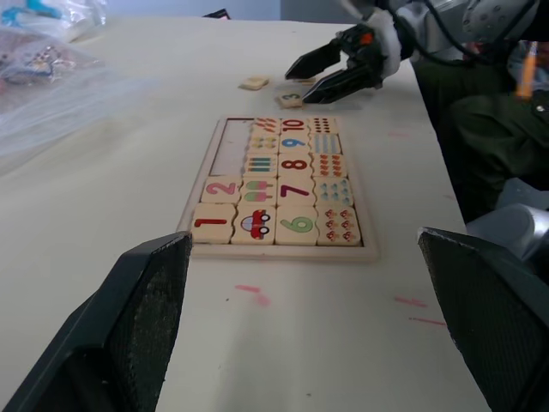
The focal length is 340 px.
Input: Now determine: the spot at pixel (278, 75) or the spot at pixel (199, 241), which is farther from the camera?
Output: the spot at pixel (278, 75)
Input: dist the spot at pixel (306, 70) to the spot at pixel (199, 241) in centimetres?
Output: 30.9 cm
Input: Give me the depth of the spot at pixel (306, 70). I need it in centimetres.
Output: 43.6 cm
